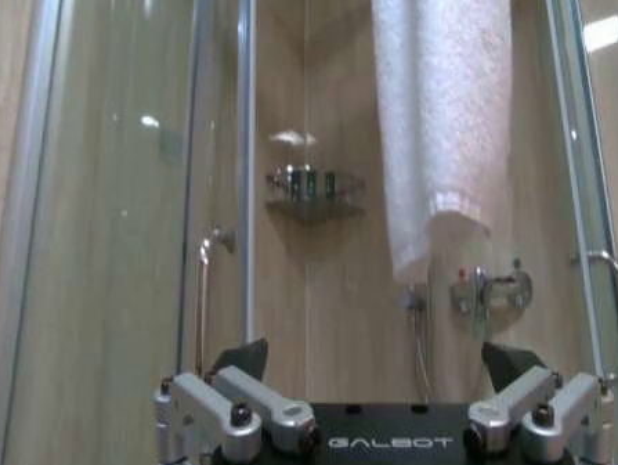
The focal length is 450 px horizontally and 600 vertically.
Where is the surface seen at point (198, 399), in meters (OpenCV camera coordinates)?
(-0.033, 0.037, 0.140)

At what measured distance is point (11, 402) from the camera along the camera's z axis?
70.4 centimetres

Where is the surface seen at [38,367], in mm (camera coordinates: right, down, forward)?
(-386, 144, 692)

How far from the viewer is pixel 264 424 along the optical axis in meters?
0.129

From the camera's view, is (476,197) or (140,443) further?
(140,443)

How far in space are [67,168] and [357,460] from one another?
777 mm

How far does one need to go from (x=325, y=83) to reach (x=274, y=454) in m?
1.478

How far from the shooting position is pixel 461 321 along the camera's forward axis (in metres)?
1.160

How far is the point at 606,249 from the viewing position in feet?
2.125

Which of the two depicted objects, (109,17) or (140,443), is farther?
(109,17)

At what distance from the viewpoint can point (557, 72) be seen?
0.702m

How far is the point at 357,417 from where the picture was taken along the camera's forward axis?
12.9cm

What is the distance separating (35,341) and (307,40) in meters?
1.183

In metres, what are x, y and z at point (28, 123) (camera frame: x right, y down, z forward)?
(-0.465, -0.137, 0.790)

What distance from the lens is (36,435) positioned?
66.7 centimetres

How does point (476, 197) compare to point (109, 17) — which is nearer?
point (476, 197)

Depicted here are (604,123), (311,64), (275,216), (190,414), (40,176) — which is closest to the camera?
(190,414)

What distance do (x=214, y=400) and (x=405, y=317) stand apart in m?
1.138

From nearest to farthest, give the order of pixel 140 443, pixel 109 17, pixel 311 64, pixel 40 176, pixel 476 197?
pixel 476 197 < pixel 140 443 < pixel 40 176 < pixel 109 17 < pixel 311 64

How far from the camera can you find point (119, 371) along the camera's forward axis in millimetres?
580

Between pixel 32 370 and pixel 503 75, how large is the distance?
2.320 ft

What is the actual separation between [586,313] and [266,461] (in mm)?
660

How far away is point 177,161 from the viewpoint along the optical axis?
1.906 feet
